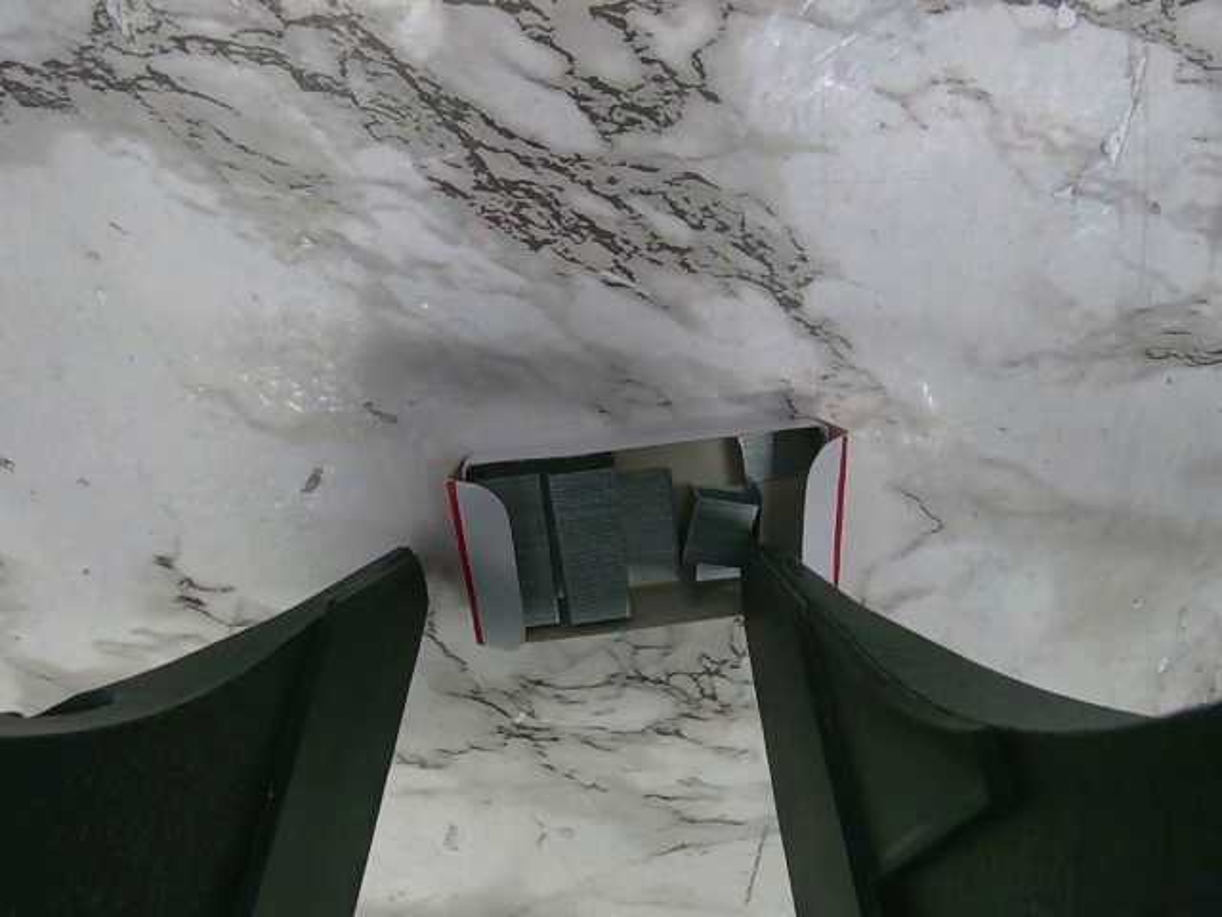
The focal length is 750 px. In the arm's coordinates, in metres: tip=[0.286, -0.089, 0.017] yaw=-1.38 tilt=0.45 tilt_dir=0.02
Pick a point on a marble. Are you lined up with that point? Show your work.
Marble: at (333, 247)
Going straight down, the gripper lands at: (581, 561)
Error right in the image ≈ -0.039 m
Error up in the image ≈ 0.062 m
Image right, in the arm's axes = (cos(yaw), sin(yaw)) = (cos(-1.38), sin(-1.38)) = (0.190, -0.982)
Image up, in the arm's axes = (-sin(yaw), cos(yaw)) = (0.982, 0.190)
Move = error right · image right + error up · image up = -0.039 · (0.190, -0.982) + 0.062 · (0.982, 0.190) = (0.053, 0.050) m
New position = tip + move = (0.286, -0.089) + (0.053, 0.050) = (0.339, -0.039) m
Length of the move = √(0.053² + 0.050²) = 0.073 m
Lined up (within 0.02 m)? 0.073 ≥ 0.02, so no
